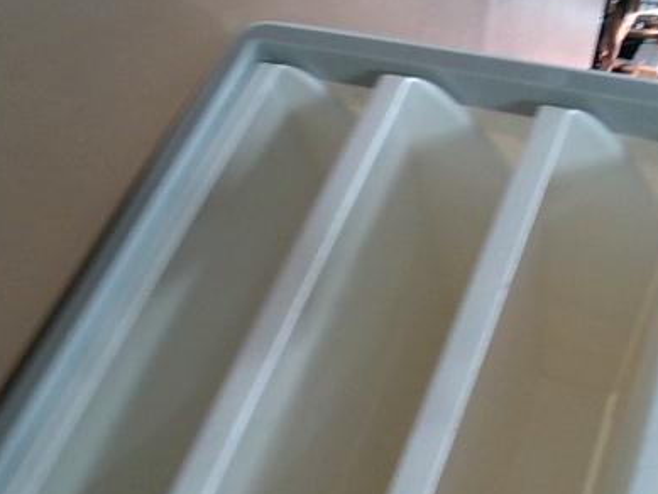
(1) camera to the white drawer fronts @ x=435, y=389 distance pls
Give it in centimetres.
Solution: It's about 19.5 cm away.
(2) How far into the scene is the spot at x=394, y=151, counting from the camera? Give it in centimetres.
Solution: It's roughly 26.2 cm from the lens.
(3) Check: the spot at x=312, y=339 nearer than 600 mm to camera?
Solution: yes
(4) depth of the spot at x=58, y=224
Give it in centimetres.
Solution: Roughly 25.3 cm from the viewpoint.
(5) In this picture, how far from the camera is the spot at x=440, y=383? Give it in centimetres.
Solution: 19.6 cm.
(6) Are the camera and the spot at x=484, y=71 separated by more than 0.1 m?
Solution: yes
